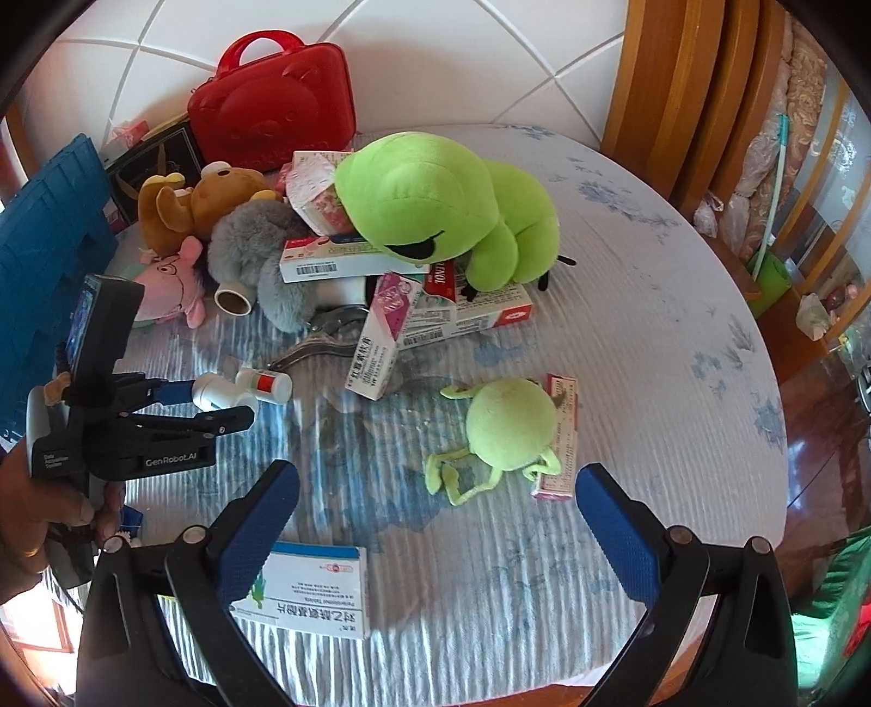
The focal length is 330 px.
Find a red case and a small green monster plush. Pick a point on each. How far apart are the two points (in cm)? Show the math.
Red case: pixel (258, 111), depth ≈ 37.3 cm
Small green monster plush: pixel (512, 416), depth ≈ 21.4 cm
Offset in the image plane ≈ 57.3 cm
Depth offset = 37.3 - 21.4 = 15.9 cm
Straight-line distance = √(offset in the image plane² + depth offset²) = √(57.3² + 15.9²) = 59.5 cm
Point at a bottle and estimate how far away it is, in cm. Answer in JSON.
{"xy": [213, 391], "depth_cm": 21.8}
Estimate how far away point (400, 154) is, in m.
0.184
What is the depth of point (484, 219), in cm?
21.1
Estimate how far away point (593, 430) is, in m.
0.258
